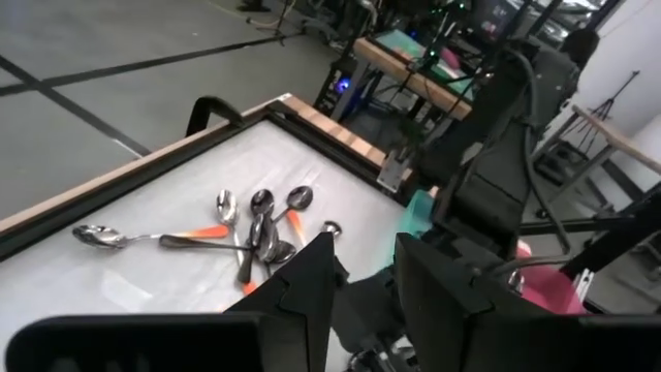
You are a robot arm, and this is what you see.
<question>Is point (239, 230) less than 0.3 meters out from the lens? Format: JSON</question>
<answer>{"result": false}</answer>
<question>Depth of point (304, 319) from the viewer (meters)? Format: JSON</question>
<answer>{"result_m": 0.057}</answer>
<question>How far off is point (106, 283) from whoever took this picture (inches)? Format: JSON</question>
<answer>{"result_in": 13.5}</answer>
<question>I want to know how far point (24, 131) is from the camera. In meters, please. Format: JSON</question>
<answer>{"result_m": 1.446}</answer>
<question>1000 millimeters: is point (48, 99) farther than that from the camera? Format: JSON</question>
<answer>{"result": true}</answer>
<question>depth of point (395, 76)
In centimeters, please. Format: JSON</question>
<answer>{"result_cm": 186.7}</answer>
